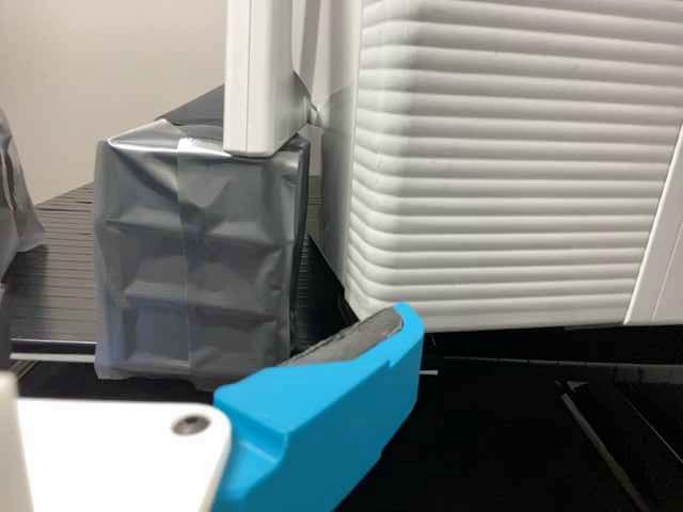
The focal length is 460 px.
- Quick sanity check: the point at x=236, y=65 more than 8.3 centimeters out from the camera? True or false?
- True
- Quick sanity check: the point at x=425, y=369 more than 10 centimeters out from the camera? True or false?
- True
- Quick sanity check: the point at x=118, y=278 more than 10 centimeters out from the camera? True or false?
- True
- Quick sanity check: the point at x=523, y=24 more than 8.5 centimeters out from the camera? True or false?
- True
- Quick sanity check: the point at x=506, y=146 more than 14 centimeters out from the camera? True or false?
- True
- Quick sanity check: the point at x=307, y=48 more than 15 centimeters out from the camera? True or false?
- True
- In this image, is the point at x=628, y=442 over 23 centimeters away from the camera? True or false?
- True
